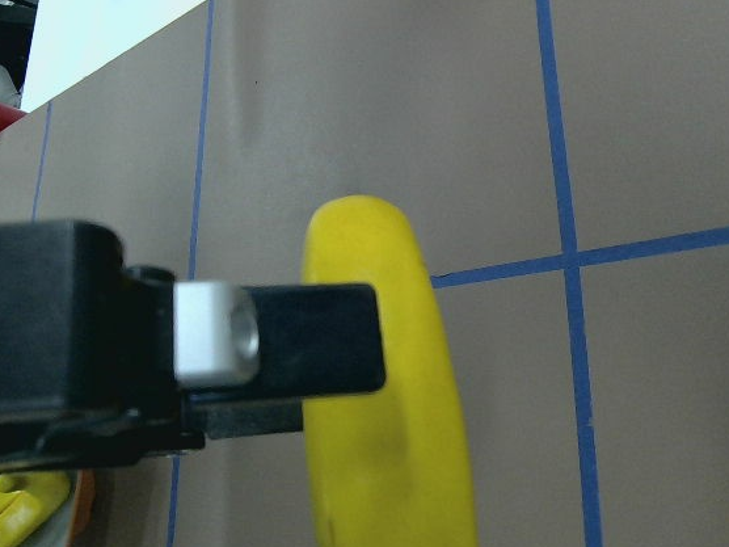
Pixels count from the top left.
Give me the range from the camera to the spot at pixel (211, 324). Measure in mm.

88 mm

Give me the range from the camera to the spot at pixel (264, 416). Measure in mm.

148 mm

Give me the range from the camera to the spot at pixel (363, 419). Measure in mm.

129 mm

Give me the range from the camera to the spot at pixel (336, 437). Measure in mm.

129 mm

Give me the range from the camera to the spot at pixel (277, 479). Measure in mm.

514 mm

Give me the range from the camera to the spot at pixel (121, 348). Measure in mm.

80 mm

